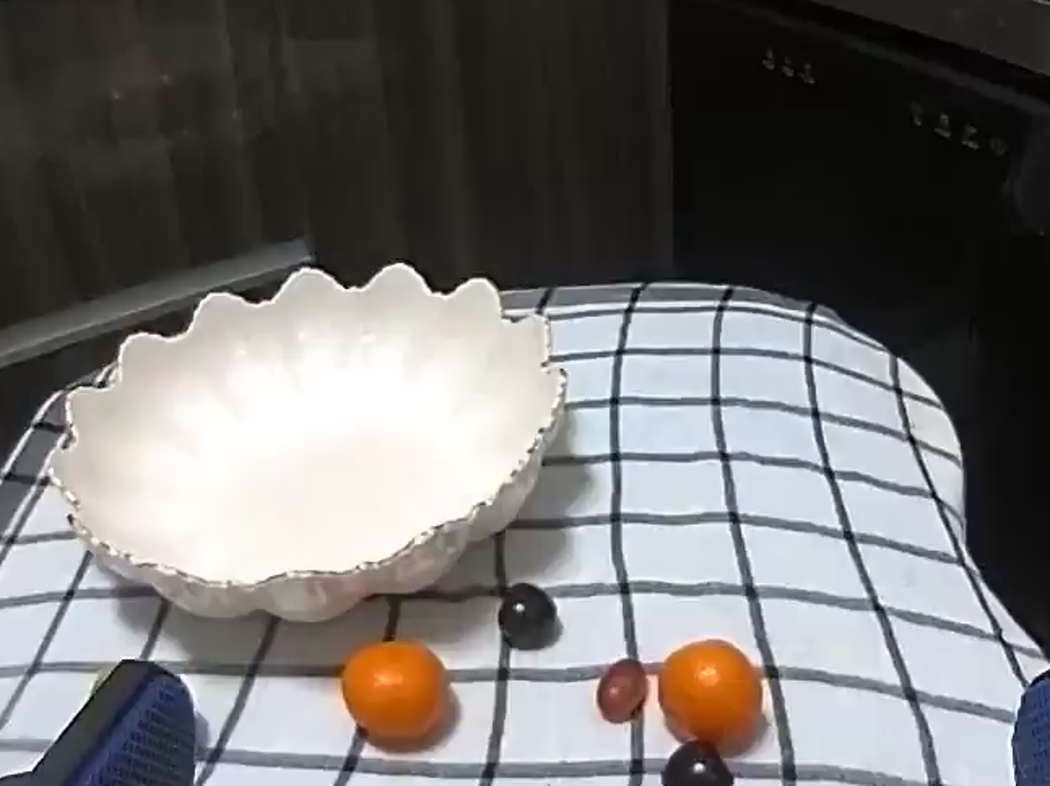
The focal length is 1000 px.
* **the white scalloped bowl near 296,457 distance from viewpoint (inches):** 22.6
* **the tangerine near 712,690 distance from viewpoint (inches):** 14.8
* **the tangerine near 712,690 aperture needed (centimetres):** 4.1
